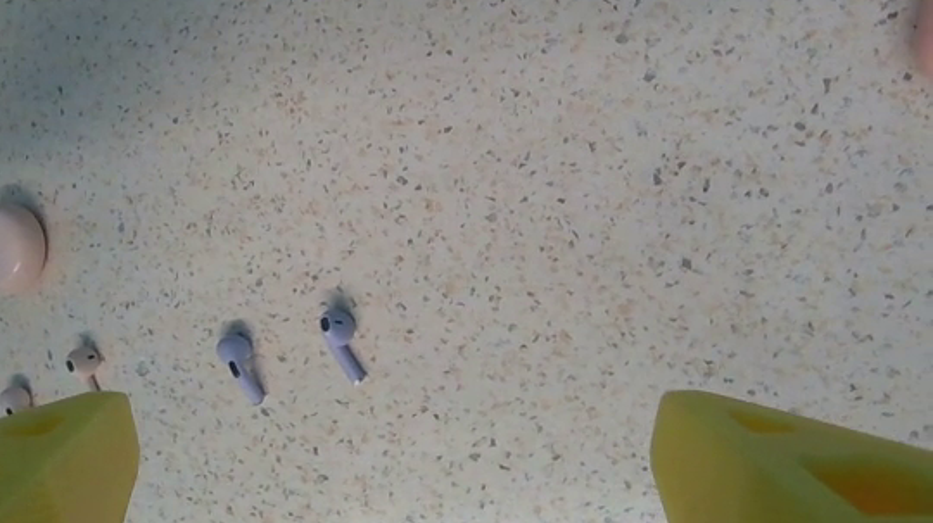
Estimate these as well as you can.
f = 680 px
> To reach the purple buds seen at [237, 363] starting at the pink buds seen at [85, 359], which would be the wrong way to move in the image, left or right?
left
> From the camera's view, does putting your hand on the left side of the pink buds seen at [85, 359] and pushing move the pink buds seen at [85, 359] toward the purple buds seen at [237, 363]?
yes
> For the pale pink case seen at [6, 249] to come early in a sideways sweep across the picture, which side should the sweep start on, left or right?
left
